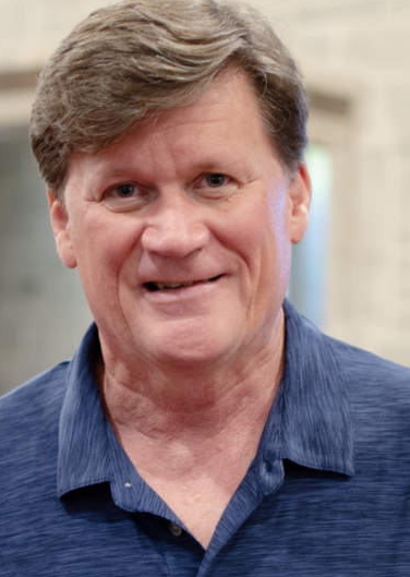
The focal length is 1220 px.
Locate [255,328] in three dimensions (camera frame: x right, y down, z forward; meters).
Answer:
(0.04, 0.04, 1.07)

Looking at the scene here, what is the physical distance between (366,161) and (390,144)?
0.10 meters

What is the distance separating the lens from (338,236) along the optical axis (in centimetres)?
420

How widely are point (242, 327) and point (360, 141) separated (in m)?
3.19

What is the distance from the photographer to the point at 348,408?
109 centimetres

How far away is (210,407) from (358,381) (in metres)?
0.14

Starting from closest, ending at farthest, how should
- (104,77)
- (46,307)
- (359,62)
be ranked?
(104,77)
(359,62)
(46,307)

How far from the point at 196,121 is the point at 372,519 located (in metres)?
0.37

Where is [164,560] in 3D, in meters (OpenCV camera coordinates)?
(-0.03, 0.23, 1.02)

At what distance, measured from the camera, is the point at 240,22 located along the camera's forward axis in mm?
1064

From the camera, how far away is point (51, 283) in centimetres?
724

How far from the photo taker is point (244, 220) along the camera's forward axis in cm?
104

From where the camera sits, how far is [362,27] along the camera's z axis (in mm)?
4169

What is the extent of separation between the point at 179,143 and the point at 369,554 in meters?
0.38

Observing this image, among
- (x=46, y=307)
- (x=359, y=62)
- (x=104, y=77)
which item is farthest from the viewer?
(x=46, y=307)

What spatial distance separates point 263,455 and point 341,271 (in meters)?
3.16

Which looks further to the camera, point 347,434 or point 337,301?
point 337,301

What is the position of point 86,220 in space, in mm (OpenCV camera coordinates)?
(-102, -58, 1054)

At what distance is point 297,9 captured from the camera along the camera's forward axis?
14.1ft

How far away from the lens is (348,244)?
13.7 feet

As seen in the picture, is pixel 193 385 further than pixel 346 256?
No

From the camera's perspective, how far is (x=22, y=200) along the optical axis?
7.52 meters

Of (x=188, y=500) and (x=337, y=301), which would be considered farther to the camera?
(x=337, y=301)
